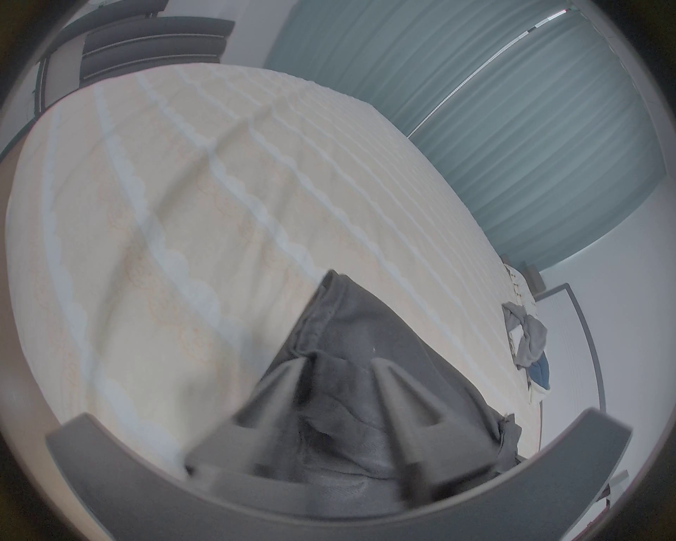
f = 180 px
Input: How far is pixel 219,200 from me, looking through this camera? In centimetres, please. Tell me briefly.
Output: The depth of pixel 219,200 is 12.0 cm.
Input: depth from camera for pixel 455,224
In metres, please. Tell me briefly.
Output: Looking through the camera, pixel 455,224 is about 0.520 m away.
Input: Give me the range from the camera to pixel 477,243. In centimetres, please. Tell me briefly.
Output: Pixel 477,243 is at a depth of 65.8 cm.
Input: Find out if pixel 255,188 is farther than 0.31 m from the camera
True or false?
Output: false
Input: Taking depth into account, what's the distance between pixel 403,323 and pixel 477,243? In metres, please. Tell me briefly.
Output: The Euclidean distance from pixel 403,323 to pixel 477,243 measures 0.760 m.
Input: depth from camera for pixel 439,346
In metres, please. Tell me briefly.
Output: Pixel 439,346 has a depth from the camera of 0.199 m.
